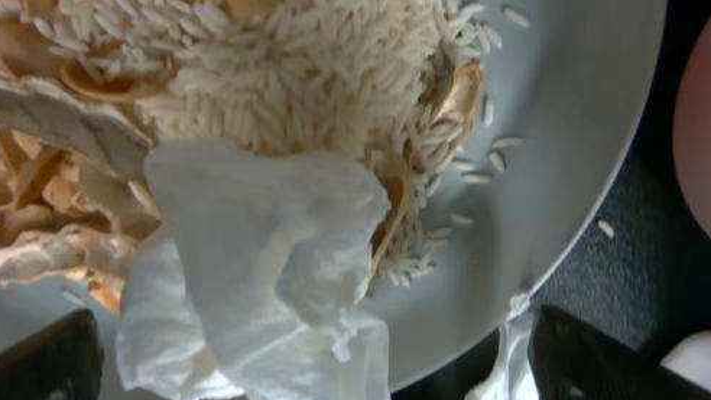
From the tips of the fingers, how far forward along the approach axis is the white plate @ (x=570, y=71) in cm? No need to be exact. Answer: Approx. 3 centimetres.
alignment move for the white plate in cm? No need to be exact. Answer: Right 6 centimetres; up 5 centimetres.
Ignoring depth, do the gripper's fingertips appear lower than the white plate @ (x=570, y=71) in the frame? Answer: Yes.
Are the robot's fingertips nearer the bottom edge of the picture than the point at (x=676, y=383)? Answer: No.
